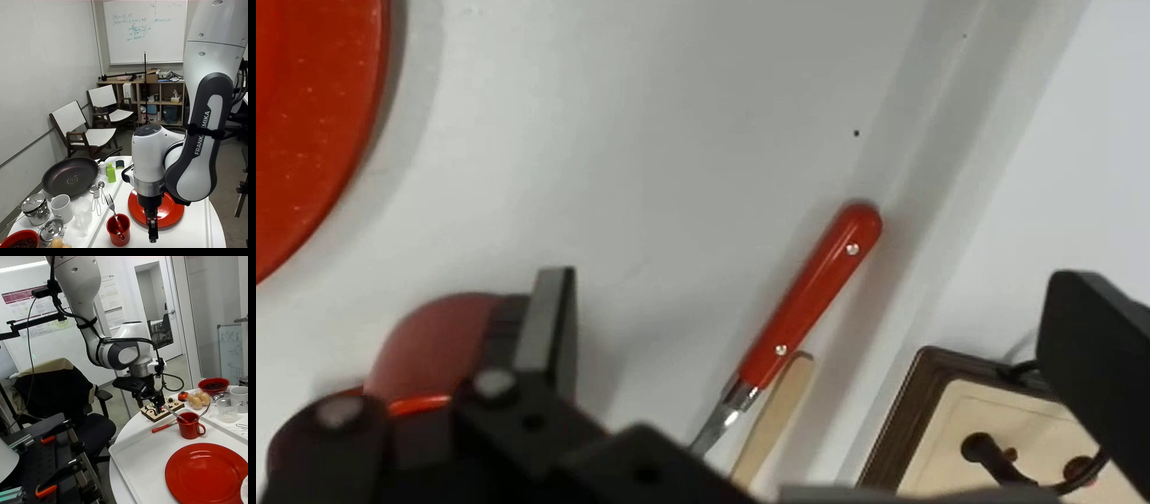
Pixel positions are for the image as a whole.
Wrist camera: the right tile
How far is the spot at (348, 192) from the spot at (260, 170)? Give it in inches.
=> About 1.3 inches.
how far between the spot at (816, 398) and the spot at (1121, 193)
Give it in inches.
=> About 5.6 inches.
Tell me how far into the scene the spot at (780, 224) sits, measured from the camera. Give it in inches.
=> About 13.3 inches.
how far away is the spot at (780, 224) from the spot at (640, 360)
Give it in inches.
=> About 3.1 inches.
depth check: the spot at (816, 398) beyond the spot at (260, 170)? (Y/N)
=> Y.
